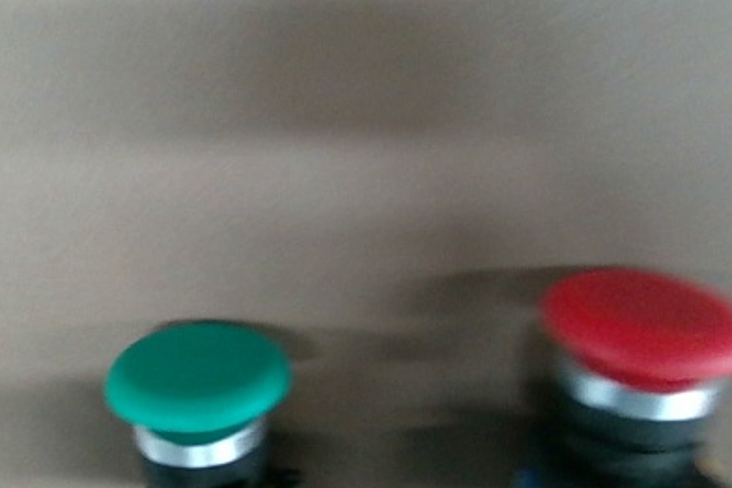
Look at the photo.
1. teleop here, will the round cap near (198, 376) fit between the pads at 5.7 centimeters open?
Yes.
